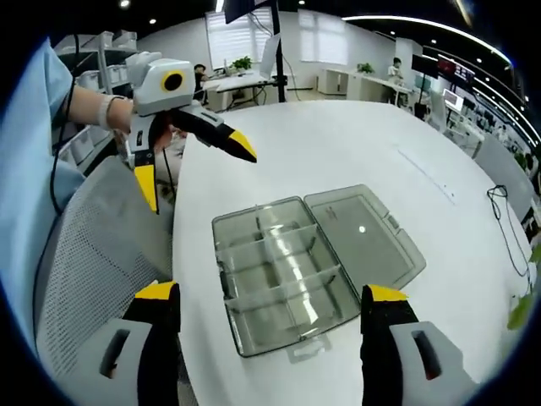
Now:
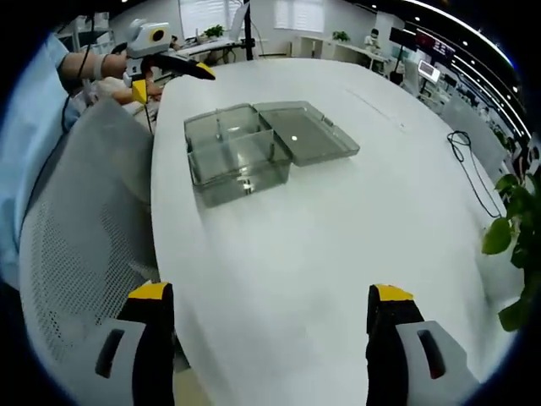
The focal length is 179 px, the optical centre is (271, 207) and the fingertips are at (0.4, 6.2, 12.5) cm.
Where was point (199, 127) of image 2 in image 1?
[232, 227]
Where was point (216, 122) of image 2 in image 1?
[255, 220]
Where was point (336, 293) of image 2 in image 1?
out of view
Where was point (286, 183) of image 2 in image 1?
[343, 322]
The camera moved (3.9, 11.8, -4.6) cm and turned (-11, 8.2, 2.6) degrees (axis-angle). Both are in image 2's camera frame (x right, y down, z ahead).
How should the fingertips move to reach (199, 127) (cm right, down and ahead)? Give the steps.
Same point in image 1: (232, 227)
Lens distortion: too large to triangulate
Depth by eye ≈ 26.0 cm
Right of the camera ≈ -12.0 cm
Down from the camera ≈ -13.3 cm
Offset = (right, down, depth) - fingertips = (-12.0, -13.3, 26.0) - (0.4, 6.2, 12.5) = (-12.4, -19.5, 13.5) cm
Would closing now pinch that exact spot? no
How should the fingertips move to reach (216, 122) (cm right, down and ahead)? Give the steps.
Same point in image 1: (255, 220)
Lens distortion: too large to triangulate
Depth by eye ≈ 26.9 cm
Right of the camera ≈ -9.2 cm
Down from the camera ≈ -14.3 cm
Offset = (right, down, depth) - fingertips = (-9.2, -14.3, 26.9) - (0.4, 6.2, 12.5) = (-9.6, -20.5, 14.4) cm
Would closing now pinch that exact spot? no
